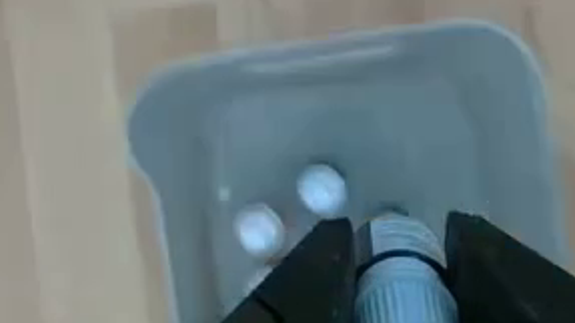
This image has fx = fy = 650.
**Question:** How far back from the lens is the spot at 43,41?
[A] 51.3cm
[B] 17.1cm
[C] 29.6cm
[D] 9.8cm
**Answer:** [C] 29.6cm

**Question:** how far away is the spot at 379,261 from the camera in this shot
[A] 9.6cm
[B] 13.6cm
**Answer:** [A] 9.6cm

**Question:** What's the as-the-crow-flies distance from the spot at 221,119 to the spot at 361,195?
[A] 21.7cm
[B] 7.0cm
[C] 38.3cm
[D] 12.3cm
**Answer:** [B] 7.0cm

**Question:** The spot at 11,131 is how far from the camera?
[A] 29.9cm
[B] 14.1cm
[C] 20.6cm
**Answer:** [A] 29.9cm

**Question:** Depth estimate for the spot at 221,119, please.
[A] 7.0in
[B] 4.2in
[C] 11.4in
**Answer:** [C] 11.4in

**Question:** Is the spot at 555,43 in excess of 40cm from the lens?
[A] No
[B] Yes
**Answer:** [A] No

